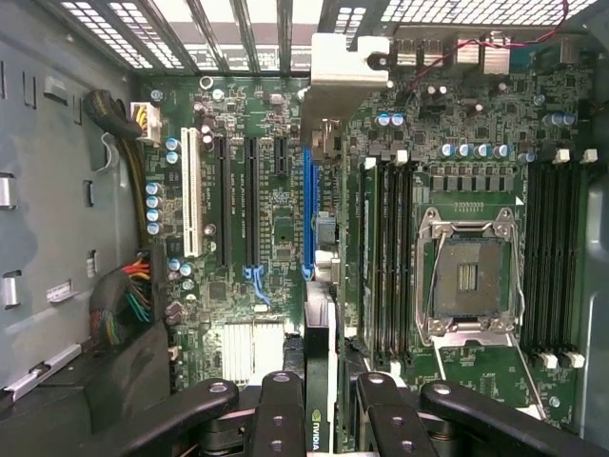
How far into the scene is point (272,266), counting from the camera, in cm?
27.1 cm.
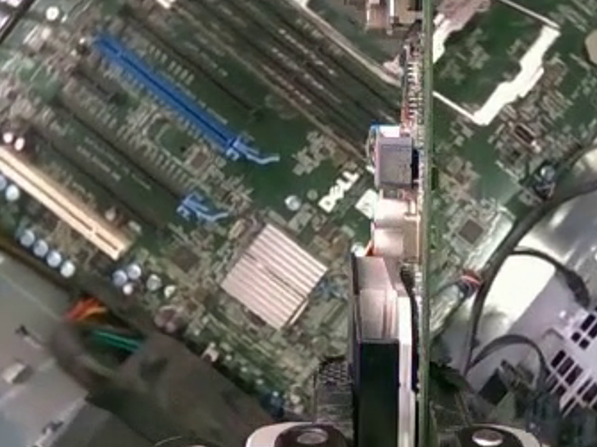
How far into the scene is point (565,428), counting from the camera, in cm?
31.7 cm.
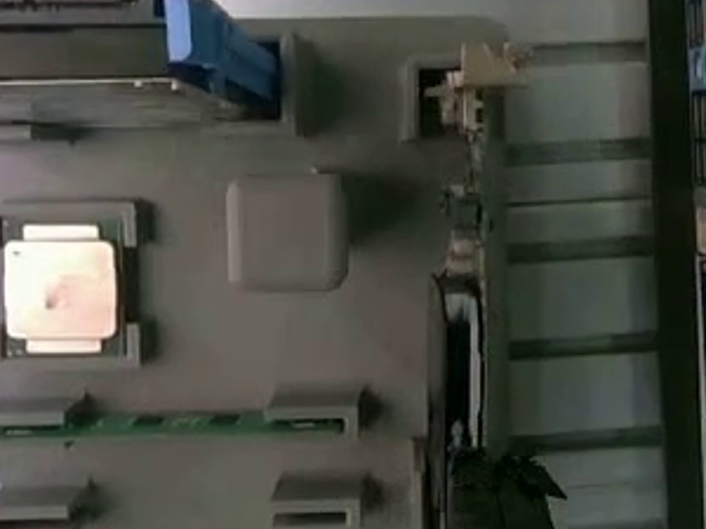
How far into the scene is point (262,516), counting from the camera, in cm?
38.5 cm.
